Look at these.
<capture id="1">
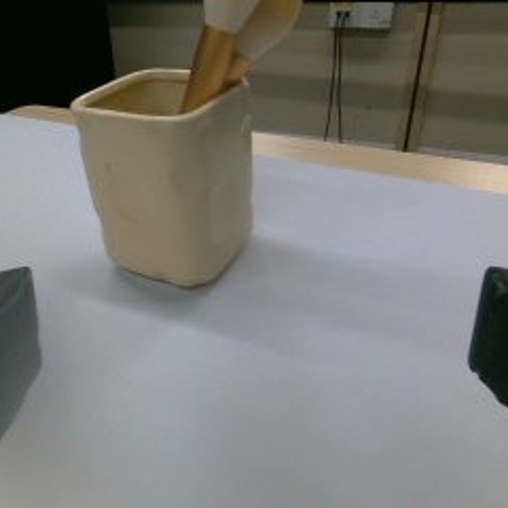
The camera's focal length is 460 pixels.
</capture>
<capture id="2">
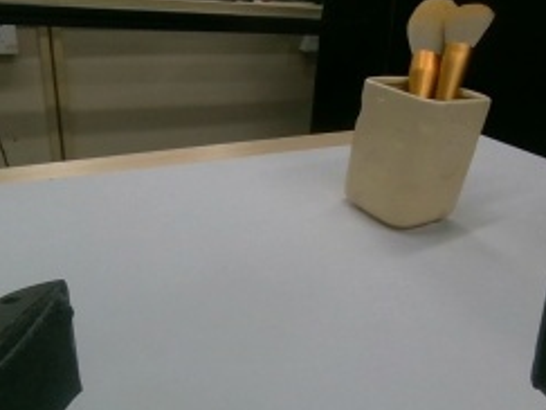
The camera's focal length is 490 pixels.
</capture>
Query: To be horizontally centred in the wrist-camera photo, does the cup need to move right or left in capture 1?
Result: right
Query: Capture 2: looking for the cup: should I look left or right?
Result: right
